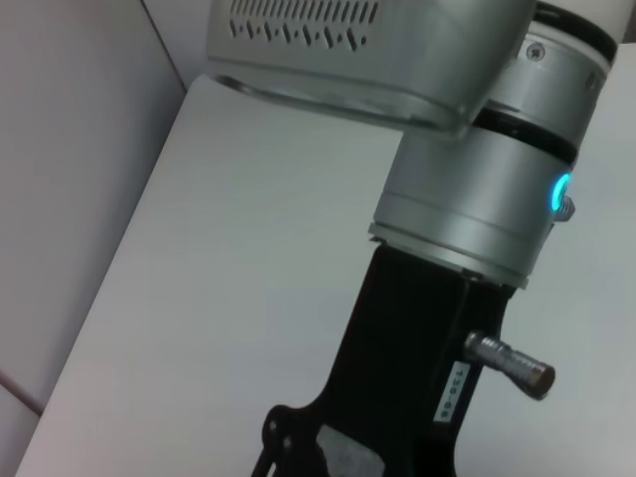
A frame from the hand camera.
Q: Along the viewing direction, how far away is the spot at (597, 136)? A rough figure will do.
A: 60 centimetres
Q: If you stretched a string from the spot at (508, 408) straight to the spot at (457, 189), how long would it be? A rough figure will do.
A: 29 centimetres
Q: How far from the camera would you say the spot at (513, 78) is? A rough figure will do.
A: 25 centimetres
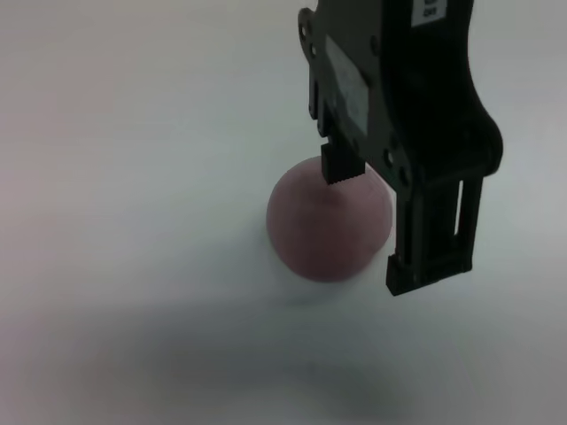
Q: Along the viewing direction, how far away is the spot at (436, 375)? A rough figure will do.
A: 28 centimetres
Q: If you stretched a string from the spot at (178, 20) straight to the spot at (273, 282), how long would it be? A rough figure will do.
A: 21 centimetres
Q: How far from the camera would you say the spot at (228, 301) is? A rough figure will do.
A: 32 centimetres
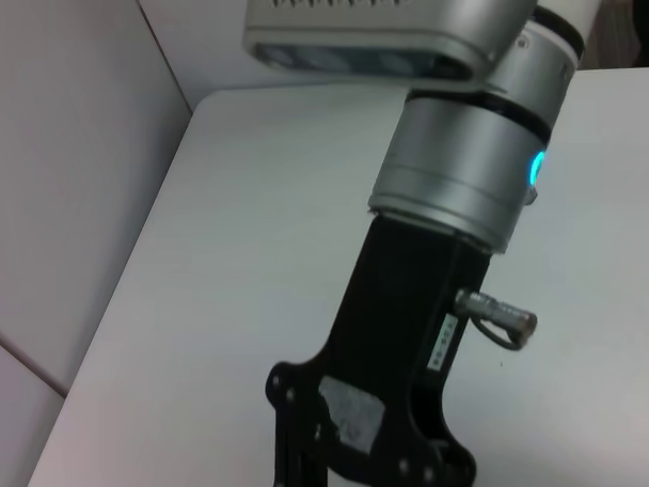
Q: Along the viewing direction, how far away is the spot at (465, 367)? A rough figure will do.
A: 51 centimetres
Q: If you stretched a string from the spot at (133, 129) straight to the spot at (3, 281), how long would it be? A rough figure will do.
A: 25 centimetres
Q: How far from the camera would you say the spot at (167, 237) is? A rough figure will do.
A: 67 centimetres
